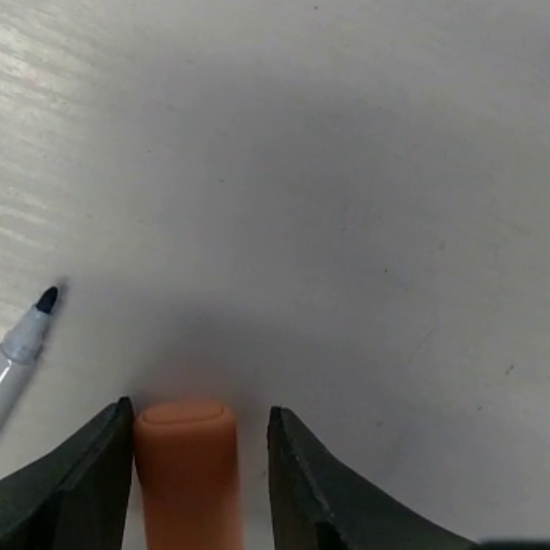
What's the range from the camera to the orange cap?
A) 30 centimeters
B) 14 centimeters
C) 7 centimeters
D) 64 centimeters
B
